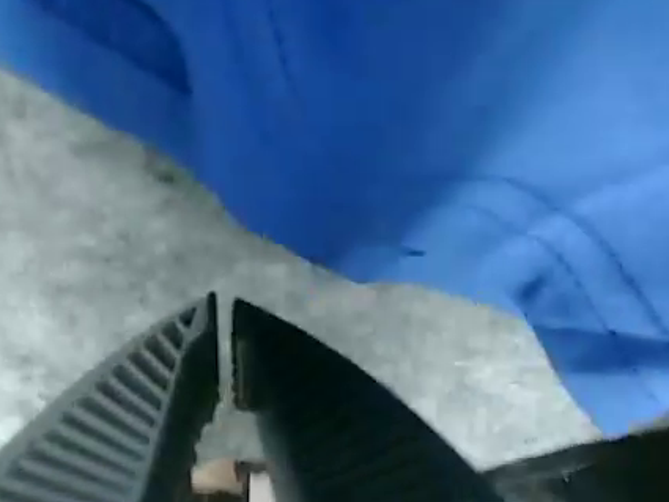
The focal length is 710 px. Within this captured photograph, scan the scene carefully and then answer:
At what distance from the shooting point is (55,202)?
0.118m

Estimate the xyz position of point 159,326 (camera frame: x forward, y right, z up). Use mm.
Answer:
(120, -29, -13)

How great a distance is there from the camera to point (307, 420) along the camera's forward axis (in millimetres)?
101

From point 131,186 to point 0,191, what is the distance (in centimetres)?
2.3

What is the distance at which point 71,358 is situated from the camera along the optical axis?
0.513 feet

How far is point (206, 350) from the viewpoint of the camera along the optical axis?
122 millimetres

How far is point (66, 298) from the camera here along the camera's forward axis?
0.140 meters

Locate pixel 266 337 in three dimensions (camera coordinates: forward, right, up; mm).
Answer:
(120, -11, -14)

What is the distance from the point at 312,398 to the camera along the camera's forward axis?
0.344ft

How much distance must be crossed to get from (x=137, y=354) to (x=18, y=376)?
0.065m

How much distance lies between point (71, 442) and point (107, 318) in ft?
0.185

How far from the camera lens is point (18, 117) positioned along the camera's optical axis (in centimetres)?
10.0

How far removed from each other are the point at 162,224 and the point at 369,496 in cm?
6.0

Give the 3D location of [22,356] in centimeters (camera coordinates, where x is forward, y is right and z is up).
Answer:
(15.5, -6.9, -2.3)

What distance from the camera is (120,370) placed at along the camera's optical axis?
0.353 feet

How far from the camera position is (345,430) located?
0.324 feet

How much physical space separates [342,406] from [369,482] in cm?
1.5

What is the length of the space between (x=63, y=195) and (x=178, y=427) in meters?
0.044
